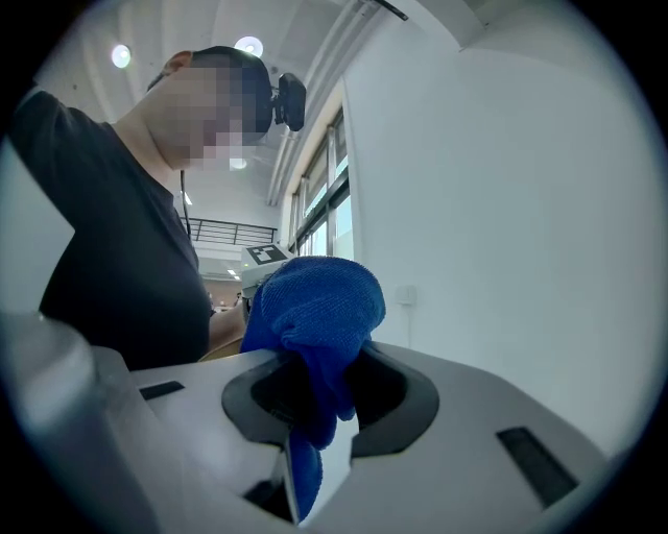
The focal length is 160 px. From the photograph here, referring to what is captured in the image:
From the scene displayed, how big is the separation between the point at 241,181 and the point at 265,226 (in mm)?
1768

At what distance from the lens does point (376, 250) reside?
0.860 m

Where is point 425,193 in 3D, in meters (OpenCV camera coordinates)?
(0.398, -0.313, 0.597)

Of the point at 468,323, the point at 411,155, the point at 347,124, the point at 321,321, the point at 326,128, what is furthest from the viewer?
the point at 326,128

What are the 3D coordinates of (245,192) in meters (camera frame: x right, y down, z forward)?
(-2.957, -2.443, 4.621)

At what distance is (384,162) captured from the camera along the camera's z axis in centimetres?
82.8

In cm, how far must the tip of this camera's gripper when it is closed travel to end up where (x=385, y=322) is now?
73.7

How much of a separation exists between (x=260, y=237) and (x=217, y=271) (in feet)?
6.411

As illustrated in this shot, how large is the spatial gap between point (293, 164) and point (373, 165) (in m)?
3.546

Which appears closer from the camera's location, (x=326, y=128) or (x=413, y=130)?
(x=413, y=130)

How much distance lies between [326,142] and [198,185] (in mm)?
4174

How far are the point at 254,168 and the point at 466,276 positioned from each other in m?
5.957

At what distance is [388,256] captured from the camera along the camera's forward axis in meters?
0.774

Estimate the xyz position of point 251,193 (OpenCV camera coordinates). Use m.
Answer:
(-2.818, -2.439, 4.736)

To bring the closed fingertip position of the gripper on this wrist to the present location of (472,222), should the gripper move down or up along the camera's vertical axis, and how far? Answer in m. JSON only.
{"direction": "up", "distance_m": 0.198}

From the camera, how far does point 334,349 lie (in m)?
0.075

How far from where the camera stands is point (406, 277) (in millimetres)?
668

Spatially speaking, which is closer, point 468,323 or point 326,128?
point 468,323

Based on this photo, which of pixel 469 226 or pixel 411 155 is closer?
pixel 469 226

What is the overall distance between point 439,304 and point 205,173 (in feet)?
20.914

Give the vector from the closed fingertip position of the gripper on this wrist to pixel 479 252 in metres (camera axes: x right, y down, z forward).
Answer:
(0.480, -0.093, 0.297)

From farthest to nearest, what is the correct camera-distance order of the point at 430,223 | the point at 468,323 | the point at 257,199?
the point at 257,199 → the point at 430,223 → the point at 468,323

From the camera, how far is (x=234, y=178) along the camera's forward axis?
432.3 centimetres

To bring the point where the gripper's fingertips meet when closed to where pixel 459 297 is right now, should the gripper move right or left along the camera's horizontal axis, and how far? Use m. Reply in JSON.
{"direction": "right", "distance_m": 0.441}

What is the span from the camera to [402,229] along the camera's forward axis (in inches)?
27.82

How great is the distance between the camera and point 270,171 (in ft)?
15.016

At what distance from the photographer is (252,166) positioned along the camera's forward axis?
4428 mm
